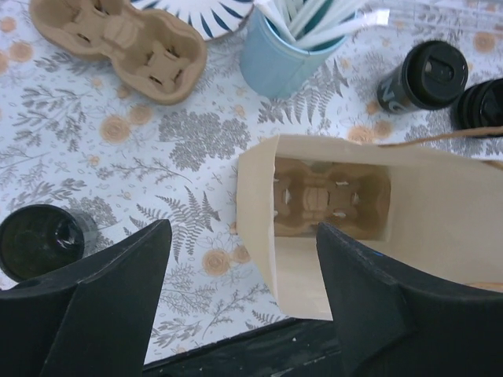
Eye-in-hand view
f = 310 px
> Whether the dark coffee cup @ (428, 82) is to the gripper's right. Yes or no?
Yes
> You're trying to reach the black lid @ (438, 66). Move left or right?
Right
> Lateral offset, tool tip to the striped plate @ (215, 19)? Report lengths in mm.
Left 44 millimetres
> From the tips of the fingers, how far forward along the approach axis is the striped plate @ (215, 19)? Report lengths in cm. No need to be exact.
39 centimetres
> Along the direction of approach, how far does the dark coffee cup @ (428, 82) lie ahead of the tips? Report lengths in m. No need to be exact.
0.27 metres
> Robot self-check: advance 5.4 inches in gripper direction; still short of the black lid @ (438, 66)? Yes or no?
Yes
